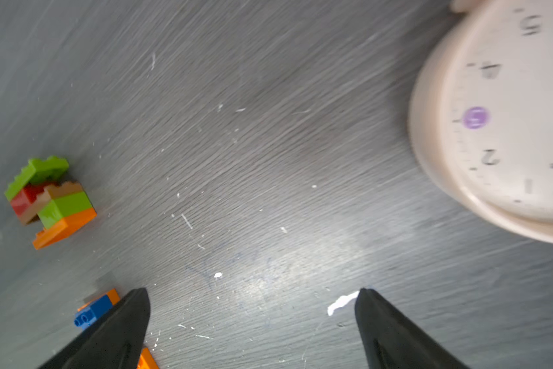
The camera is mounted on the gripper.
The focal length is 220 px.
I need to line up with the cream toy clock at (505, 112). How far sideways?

Right: 11.4 cm

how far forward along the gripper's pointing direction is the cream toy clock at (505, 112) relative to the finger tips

Roughly 4.2 cm

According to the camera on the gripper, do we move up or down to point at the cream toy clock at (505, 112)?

Up

